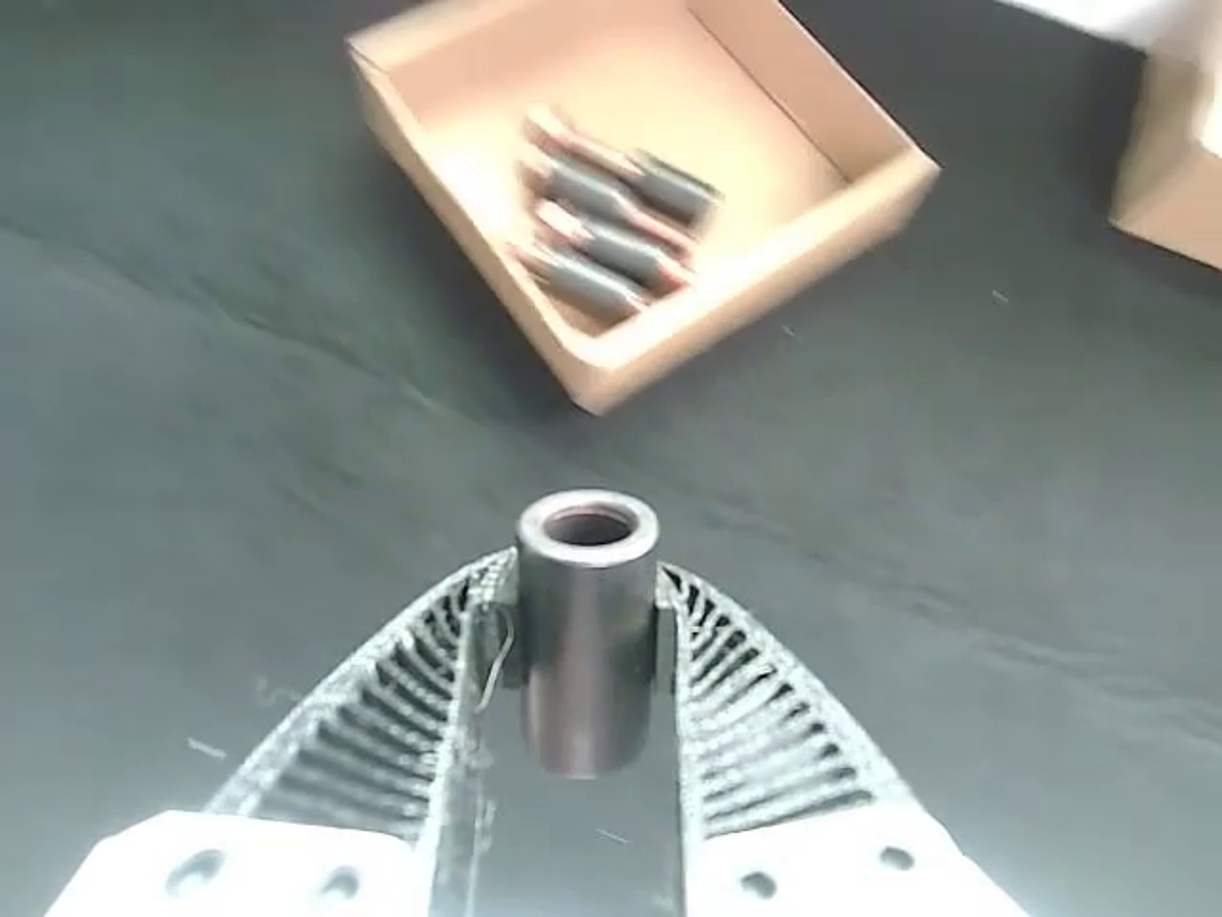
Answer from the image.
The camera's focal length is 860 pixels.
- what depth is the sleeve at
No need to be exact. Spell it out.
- Five inches
